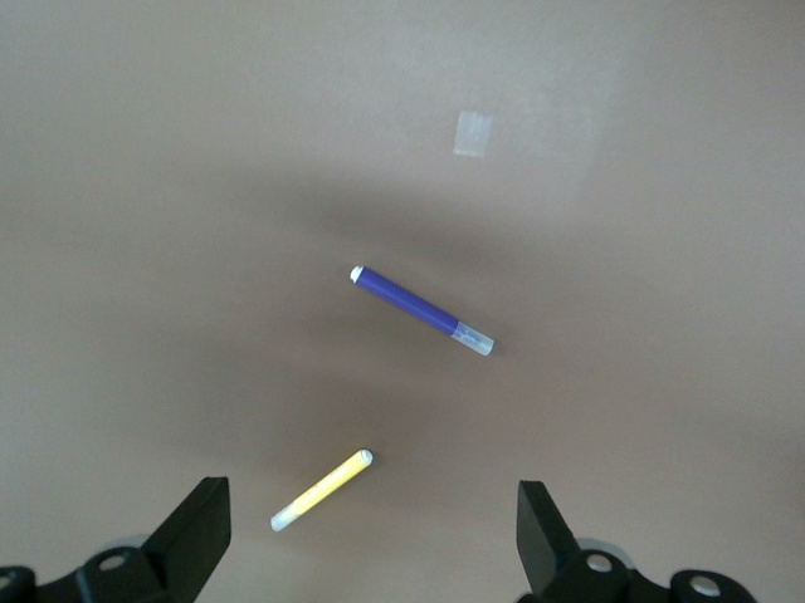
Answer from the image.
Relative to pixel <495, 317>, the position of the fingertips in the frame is lower.
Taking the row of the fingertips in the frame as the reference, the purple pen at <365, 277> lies above it.
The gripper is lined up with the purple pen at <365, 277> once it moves 0.9 inches to the left and 2.6 inches up.
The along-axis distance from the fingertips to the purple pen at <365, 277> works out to 9.5 inches.
